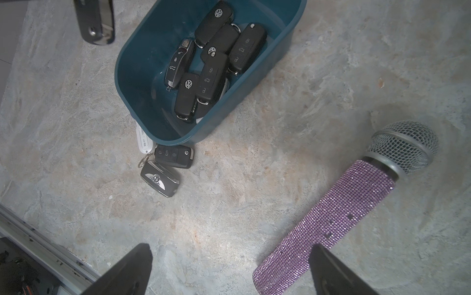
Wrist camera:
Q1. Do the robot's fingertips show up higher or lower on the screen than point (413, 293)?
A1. Higher.

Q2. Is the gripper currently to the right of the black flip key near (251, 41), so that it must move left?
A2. No.

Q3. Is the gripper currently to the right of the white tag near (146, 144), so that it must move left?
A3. Yes.

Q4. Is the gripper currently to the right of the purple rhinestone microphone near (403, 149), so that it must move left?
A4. No.

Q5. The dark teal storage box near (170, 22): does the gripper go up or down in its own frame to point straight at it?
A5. up

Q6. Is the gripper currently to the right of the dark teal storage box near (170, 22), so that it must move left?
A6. Yes.

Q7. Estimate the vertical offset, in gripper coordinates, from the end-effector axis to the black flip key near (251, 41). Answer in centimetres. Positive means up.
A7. 11.7

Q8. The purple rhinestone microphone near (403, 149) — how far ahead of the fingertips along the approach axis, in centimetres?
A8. 8.3

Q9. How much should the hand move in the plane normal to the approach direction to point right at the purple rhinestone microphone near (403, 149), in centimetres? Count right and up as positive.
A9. 16.7, 2.1

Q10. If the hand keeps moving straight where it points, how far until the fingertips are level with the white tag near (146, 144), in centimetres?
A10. 19.9

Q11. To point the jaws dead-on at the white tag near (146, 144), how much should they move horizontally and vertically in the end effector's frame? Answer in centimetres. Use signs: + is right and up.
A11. -14.6, -2.6

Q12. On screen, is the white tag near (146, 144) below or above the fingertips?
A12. Above.

